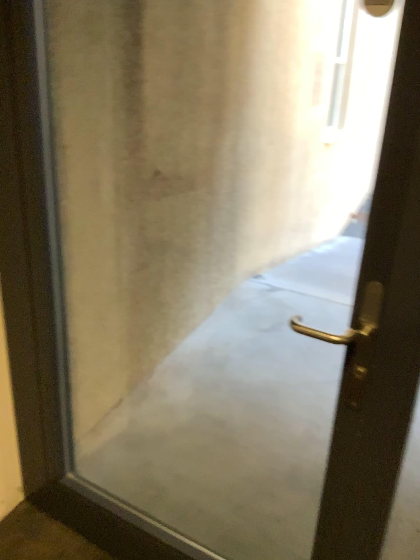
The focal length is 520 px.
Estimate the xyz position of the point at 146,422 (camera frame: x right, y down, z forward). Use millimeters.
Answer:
(-293, 655, 2393)

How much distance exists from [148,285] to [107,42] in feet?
4.09

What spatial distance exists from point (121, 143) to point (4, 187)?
2.41ft

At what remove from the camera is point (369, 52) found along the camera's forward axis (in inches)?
118

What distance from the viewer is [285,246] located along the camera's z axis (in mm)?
3995

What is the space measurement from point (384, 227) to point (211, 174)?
2.33 meters

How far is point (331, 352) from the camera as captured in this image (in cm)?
307

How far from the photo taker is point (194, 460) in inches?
85.8

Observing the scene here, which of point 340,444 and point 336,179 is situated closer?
point 340,444

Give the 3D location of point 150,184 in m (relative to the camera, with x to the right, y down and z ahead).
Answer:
(-0.27, -0.43, 2.33)

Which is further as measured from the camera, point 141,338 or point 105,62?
point 141,338

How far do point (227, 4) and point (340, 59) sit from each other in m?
0.73

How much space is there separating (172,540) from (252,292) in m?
2.37

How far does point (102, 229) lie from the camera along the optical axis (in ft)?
6.58

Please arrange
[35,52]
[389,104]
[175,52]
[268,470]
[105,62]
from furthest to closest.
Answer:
[175,52], [268,470], [105,62], [35,52], [389,104]

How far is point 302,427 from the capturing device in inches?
94.7

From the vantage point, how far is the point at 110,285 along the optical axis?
2.10 m

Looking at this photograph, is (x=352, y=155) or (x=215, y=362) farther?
(x=352, y=155)

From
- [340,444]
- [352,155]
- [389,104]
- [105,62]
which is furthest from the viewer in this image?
[352,155]

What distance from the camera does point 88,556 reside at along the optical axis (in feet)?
5.68

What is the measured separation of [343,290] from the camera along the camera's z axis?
3.54m

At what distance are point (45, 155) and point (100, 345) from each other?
953 millimetres

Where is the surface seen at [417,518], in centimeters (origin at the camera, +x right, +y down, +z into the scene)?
(78, 90, 196)
